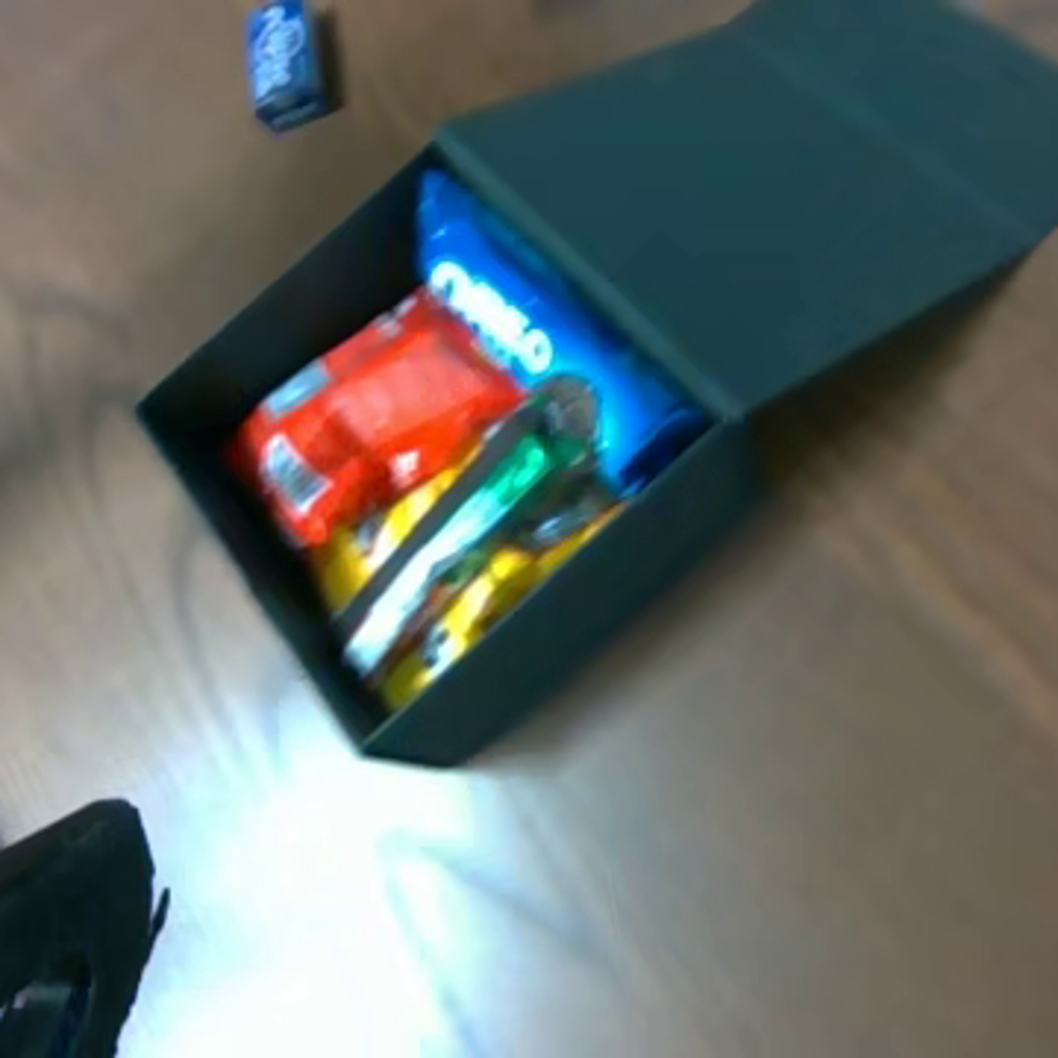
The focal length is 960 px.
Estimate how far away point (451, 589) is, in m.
0.36
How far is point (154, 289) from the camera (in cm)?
54.2
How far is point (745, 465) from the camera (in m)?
0.38
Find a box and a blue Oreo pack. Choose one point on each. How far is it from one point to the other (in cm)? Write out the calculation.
Box: pixel (794, 174), depth ≈ 42.3 cm
Blue Oreo pack: pixel (486, 274), depth ≈ 40.1 cm
Offset in the image plane ≈ 14.3 cm
Depth offset = 42.3 - 40.1 = 2.2 cm
Distance = √(offset in the image plane² + depth offset²) = √(14.3² + 2.2²) = 14.5 cm
